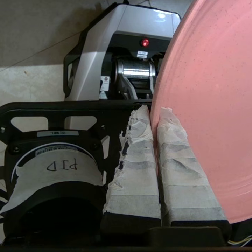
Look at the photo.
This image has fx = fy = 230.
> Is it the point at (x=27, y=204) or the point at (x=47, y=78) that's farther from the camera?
the point at (x=47, y=78)
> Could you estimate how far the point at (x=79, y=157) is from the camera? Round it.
22cm
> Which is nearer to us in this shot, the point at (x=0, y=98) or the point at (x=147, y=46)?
the point at (x=147, y=46)
